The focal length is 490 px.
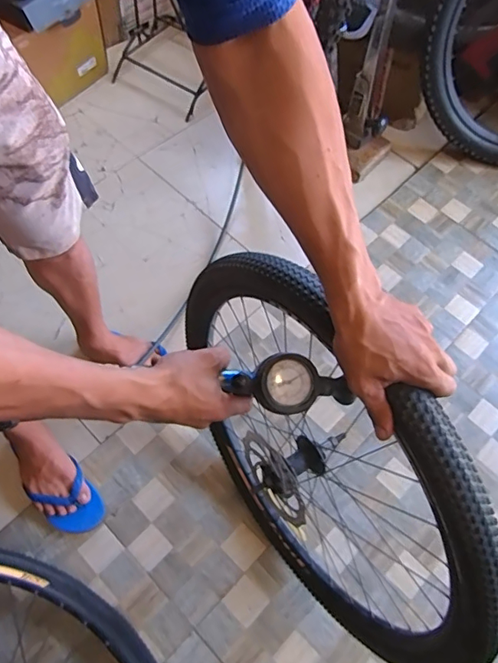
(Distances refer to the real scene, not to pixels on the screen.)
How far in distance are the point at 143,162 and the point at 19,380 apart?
121.1 centimetres

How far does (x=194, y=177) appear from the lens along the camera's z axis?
4.706ft

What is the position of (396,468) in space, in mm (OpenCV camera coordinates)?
(330, 306, 1091)

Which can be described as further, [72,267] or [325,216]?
[72,267]

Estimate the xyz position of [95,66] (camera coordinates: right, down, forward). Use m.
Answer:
(-0.470, -0.811, 1.522)

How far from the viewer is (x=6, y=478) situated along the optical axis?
3.276 ft

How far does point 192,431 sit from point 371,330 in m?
0.725

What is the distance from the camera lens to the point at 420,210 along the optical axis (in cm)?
142.6

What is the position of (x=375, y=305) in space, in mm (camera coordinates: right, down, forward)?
(112, -23, 439)

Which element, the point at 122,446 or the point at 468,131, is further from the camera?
the point at 468,131

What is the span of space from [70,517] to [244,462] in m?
0.365

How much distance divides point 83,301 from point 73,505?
16.11 inches

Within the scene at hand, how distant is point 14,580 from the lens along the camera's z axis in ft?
2.654

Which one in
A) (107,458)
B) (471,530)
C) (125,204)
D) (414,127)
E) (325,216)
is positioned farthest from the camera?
(414,127)

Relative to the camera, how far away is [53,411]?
40.1cm

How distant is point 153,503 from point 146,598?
175 millimetres

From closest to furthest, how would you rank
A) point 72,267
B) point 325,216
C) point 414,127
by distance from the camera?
point 325,216 < point 72,267 < point 414,127

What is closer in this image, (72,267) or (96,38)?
(72,267)

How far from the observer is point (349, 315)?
43.2cm

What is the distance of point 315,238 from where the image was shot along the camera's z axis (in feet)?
1.323

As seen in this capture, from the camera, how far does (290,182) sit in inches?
14.94

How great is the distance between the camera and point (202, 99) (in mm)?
1530

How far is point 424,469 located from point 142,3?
5.519 feet
